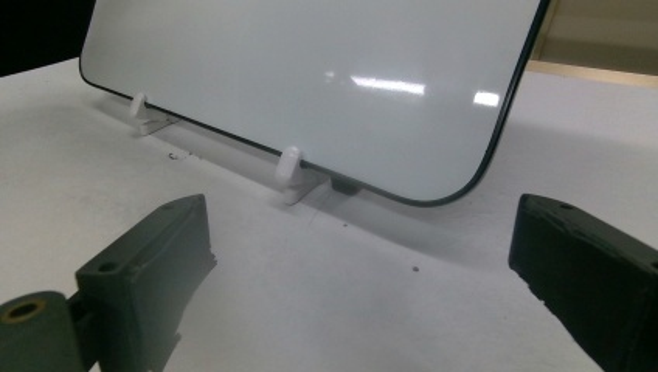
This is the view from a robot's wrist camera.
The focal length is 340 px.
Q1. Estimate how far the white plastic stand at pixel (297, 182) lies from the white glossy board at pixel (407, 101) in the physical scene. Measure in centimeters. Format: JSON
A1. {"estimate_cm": 8}

